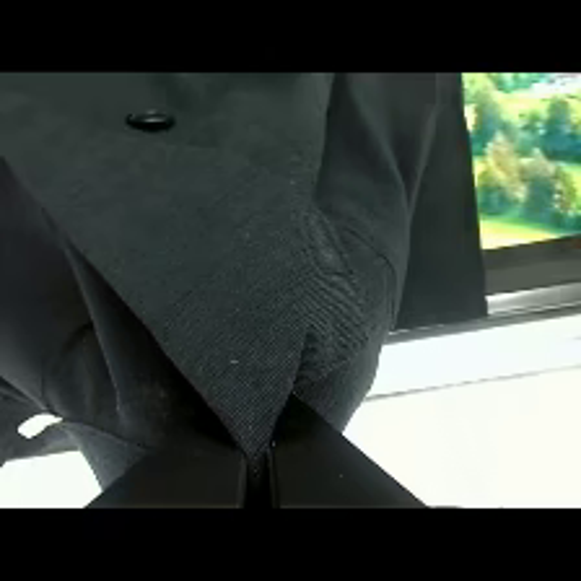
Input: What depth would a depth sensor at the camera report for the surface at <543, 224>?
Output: 0.430 m.
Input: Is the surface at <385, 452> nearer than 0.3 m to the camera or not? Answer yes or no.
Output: No.
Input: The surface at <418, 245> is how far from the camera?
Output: 0.382 m.
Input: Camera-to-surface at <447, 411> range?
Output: 0.460 m.
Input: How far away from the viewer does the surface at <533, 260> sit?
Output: 0.434 m.
